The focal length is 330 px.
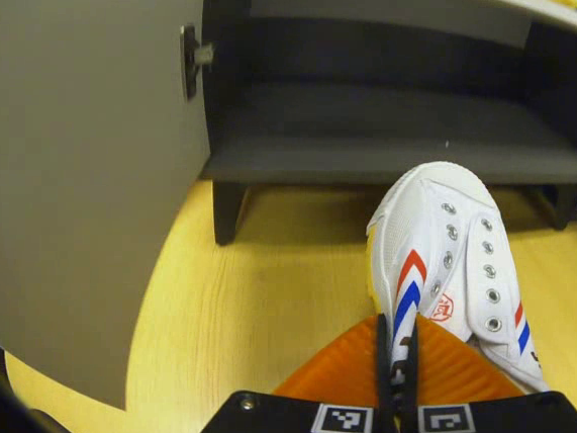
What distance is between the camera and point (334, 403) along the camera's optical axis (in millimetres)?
81

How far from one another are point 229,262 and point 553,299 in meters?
0.38

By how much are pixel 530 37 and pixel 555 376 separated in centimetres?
58.4

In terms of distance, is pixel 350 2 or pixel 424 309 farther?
pixel 350 2

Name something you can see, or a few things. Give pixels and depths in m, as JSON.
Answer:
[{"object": "shoe cabinet", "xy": [397, 158], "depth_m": 0.292}, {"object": "wooden floor", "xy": [235, 320], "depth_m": 0.311}, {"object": "white shoe", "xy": [448, 269], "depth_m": 0.152}]

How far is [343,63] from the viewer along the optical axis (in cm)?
44.7

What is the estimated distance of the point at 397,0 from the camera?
0.36m

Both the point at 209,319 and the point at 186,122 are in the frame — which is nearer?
the point at 186,122

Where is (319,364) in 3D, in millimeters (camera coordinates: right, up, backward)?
(7, -60, -104)

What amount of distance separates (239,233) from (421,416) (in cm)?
35.5

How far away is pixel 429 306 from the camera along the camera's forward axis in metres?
0.14

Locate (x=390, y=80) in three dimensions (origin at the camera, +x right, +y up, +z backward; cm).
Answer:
(15.5, 25.1, -46.1)

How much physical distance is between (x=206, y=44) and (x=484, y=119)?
375 millimetres

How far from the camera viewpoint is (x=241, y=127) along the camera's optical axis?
353 mm

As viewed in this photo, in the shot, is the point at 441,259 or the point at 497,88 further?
the point at 497,88

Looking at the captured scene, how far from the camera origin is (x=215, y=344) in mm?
290

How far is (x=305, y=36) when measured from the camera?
16.56 inches

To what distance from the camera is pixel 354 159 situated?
29.4 cm
